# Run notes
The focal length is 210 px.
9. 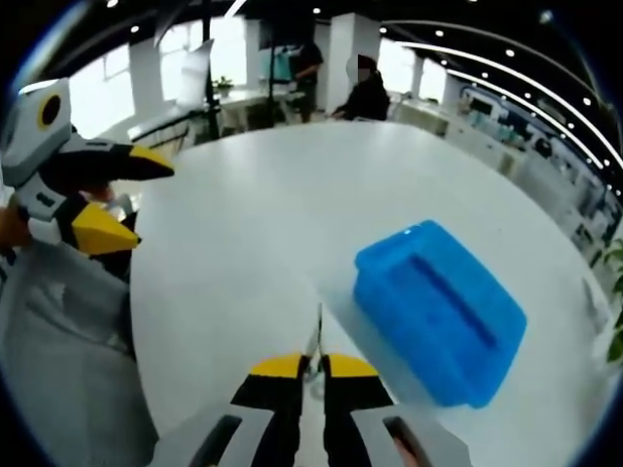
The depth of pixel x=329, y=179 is 38.4 centimeters.
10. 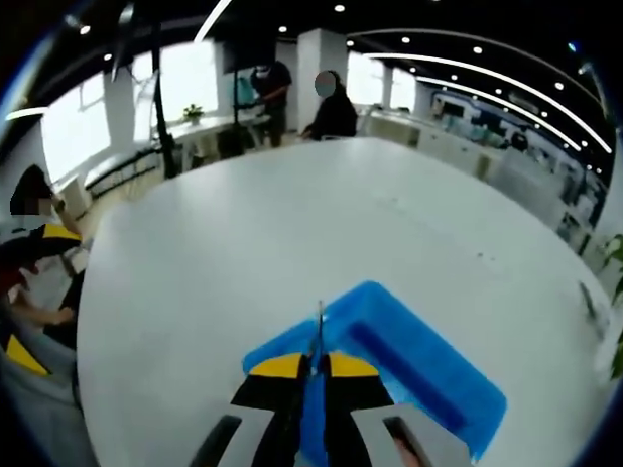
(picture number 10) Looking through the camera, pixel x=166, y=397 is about 11.4 centimeters away.
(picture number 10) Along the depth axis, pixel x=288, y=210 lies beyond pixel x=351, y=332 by 18.4 centimeters.
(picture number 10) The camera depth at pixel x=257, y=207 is 37.0 centimeters.
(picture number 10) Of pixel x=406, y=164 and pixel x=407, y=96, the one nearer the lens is pixel x=406, y=164.
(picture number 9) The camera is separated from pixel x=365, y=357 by 15.9 centimeters.
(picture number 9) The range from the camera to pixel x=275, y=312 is 19.0 centimeters.
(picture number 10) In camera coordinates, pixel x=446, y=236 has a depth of 31.4 centimeters.
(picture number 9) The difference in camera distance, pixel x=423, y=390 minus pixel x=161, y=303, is -5.3 centimeters.
